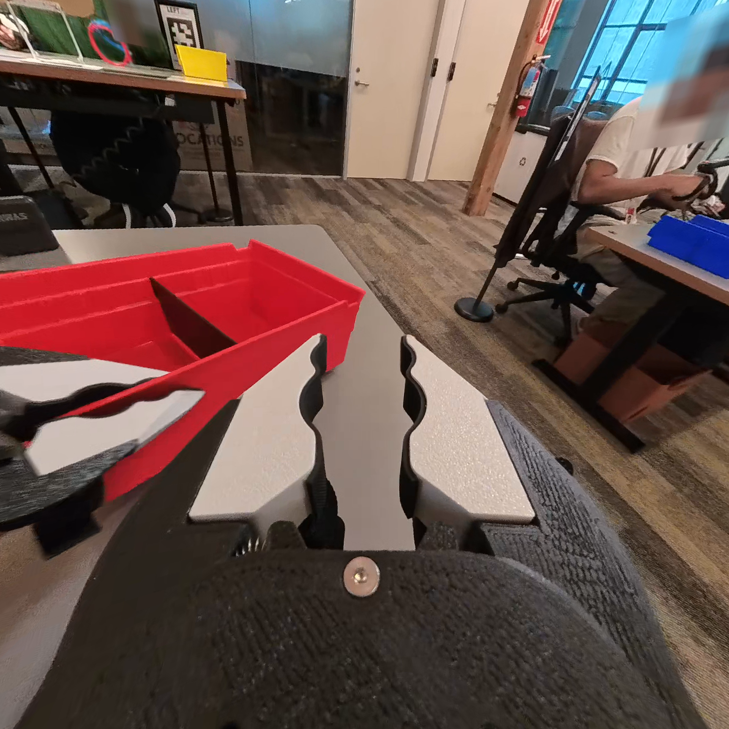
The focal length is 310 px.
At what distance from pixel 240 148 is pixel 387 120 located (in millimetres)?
1738

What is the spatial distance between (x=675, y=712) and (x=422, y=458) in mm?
49

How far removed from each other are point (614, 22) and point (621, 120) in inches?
158.71

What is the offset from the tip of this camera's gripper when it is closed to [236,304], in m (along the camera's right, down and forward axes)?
(-0.186, -0.074, 0.292)

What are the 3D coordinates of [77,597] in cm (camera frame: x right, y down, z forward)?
(-20.1, 16.3, 21.4)

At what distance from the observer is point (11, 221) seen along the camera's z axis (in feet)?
1.542

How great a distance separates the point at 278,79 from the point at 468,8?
213.2 centimetres

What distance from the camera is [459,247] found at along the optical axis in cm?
266.3

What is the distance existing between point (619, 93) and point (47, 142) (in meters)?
6.077

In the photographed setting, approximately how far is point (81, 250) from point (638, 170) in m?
2.023

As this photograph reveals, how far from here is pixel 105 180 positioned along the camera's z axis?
4.901ft

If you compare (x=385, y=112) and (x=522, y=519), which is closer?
(x=522, y=519)

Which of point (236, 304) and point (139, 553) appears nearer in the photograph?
point (139, 553)

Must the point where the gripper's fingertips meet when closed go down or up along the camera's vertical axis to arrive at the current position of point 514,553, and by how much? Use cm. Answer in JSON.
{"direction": "down", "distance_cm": 4.8}

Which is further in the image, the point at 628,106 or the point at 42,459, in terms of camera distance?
the point at 628,106

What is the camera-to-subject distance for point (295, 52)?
295.7cm

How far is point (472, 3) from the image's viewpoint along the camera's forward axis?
3182 mm

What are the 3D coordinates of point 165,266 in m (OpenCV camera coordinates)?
(-0.232, -0.114, 0.357)

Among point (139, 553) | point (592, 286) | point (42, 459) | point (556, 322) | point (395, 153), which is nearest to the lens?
point (139, 553)

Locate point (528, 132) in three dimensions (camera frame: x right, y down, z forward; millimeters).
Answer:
(1916, -2709, 3569)

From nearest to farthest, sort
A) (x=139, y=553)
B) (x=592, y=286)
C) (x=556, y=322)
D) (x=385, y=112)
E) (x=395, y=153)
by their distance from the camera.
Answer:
(x=139, y=553) → (x=592, y=286) → (x=556, y=322) → (x=385, y=112) → (x=395, y=153)

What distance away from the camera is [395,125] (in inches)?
146.08

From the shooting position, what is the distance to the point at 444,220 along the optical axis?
10.313 ft

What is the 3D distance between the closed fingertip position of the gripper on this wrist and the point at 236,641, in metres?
0.123

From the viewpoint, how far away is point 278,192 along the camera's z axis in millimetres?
3129

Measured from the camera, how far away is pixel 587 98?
1.163 m

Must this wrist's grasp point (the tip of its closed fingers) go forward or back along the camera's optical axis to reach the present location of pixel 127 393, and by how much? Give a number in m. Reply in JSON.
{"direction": "forward", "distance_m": 0.034}
